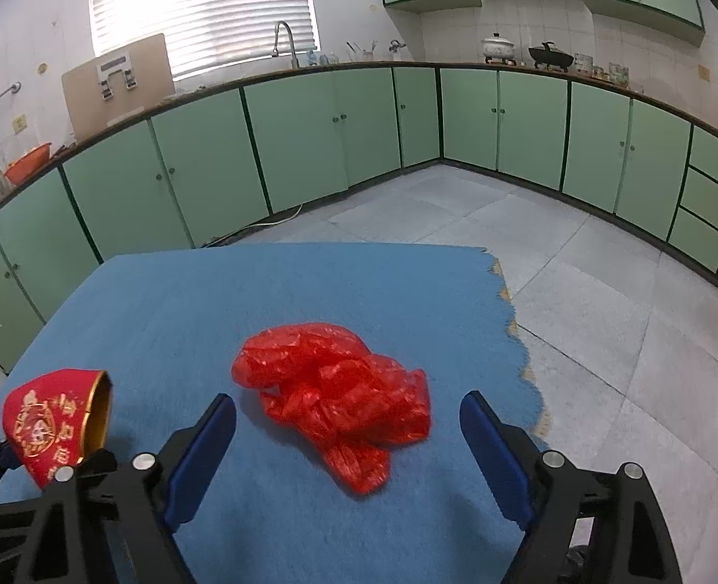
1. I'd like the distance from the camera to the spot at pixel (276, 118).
From the viewpoint of this photo, the spot at pixel (276, 118) is 131 centimetres away.
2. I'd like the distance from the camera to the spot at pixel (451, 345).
From the viewpoint of this photo, the spot at pixel (451, 345) is 19 centimetres away.
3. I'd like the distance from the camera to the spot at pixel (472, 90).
From the viewpoint of this photo, the spot at pixel (472, 90) is 165 centimetres away.
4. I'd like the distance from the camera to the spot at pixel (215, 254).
From the viewpoint of this photo, the spot at pixel (215, 254) is 34 centimetres away.
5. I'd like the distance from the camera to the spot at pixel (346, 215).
From the viewpoint of this photo, the spot at pixel (346, 215) is 158 centimetres away.
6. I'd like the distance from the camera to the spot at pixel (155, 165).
From the viewpoint of this photo, the spot at pixel (155, 165) is 107 centimetres away.
